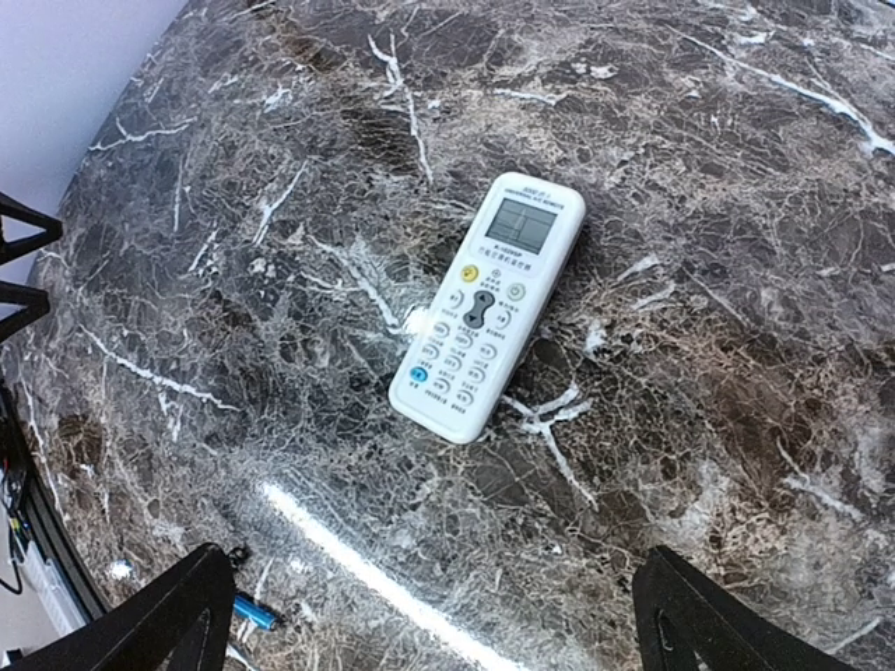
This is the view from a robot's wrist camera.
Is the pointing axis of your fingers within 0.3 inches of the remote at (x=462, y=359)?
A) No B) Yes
A
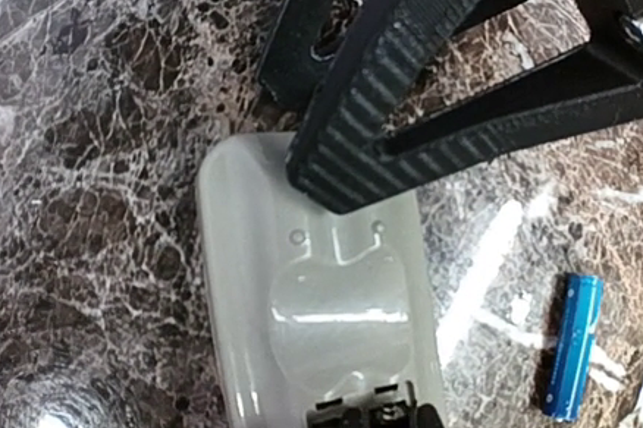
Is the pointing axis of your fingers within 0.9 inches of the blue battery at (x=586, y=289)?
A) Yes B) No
B
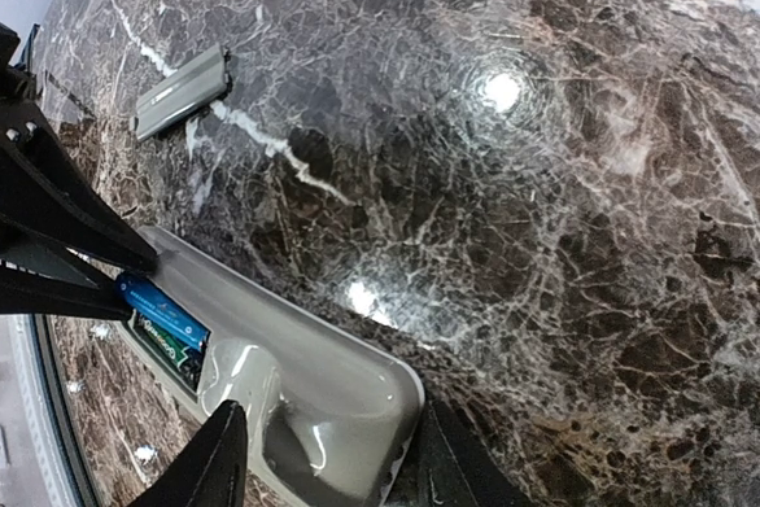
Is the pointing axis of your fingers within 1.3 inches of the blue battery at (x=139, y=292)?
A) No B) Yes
A
